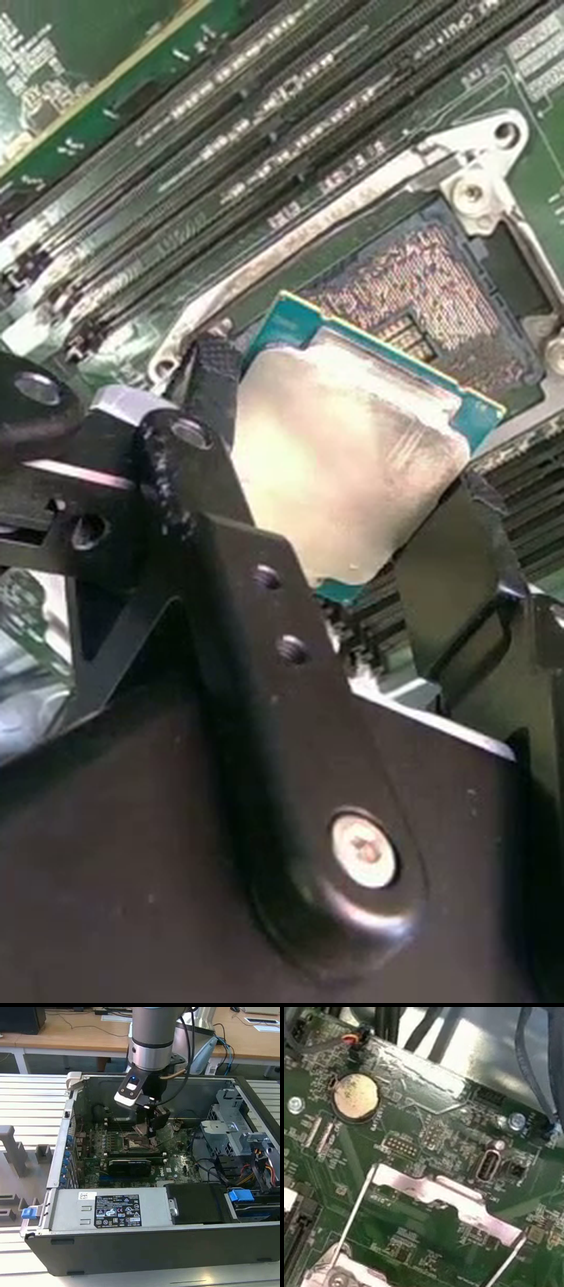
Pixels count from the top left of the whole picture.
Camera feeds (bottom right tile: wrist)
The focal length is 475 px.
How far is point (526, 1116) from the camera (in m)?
0.217
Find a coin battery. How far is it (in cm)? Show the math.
Pixel: (356, 1097)
Endpoints: (330, 1098), (380, 1098)
Size in the image = 380 - 330 = 50 px
Physical size ≈ 2.2 cm
Distance = focal length · physical size / size in the image = 475 · 2.2 / 50 = 20.9 cm
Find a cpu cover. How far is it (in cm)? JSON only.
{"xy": [444, 1193], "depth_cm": 21.3}
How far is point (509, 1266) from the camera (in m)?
0.215
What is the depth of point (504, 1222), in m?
0.214
